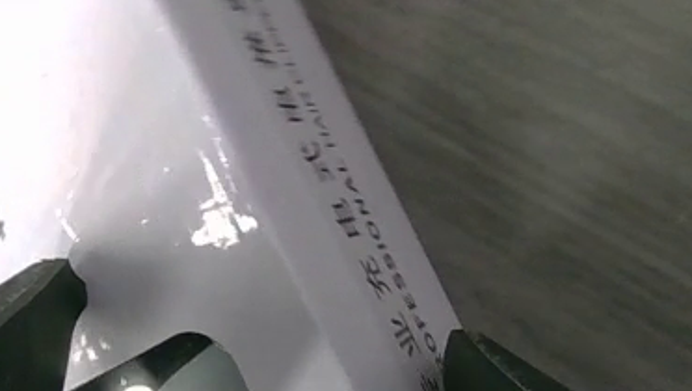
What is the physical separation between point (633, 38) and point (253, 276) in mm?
91

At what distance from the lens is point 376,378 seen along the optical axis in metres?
0.13

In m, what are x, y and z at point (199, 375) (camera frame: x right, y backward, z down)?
(-0.026, -0.138, 0.031)

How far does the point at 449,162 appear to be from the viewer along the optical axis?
18.2 cm

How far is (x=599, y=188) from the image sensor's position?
171 millimetres

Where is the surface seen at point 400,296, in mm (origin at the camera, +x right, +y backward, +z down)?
(10, -147, 19)

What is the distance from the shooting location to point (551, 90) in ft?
0.57

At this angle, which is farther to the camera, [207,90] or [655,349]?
[655,349]

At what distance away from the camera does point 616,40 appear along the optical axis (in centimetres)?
16.8

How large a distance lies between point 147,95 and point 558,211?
0.09 meters

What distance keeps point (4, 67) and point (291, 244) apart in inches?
2.68

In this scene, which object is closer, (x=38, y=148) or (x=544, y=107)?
(x=38, y=148)

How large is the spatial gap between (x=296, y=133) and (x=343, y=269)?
27 mm

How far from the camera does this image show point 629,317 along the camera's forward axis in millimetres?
170

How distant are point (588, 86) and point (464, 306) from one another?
0.175 feet

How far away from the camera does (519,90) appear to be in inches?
6.91

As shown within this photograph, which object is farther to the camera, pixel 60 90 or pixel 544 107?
pixel 544 107

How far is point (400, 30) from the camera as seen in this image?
184mm

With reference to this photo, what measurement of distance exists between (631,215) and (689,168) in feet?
0.04

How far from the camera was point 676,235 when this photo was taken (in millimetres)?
166

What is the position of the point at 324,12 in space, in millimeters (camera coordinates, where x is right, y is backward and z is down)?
(-5, -190, -42)
